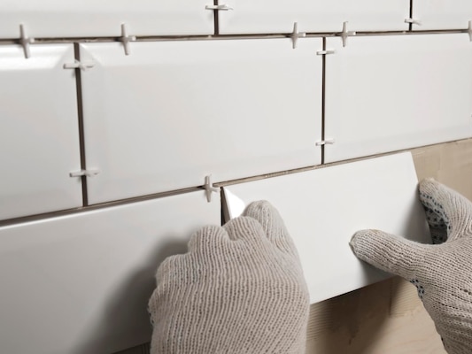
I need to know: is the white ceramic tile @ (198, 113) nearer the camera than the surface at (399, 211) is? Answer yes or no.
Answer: yes
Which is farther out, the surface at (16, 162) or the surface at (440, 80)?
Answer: the surface at (440, 80)
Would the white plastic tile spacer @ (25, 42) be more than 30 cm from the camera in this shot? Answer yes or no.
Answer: yes
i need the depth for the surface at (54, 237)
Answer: 63.0 cm
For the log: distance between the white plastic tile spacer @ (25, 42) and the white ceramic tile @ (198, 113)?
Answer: 13.3 cm
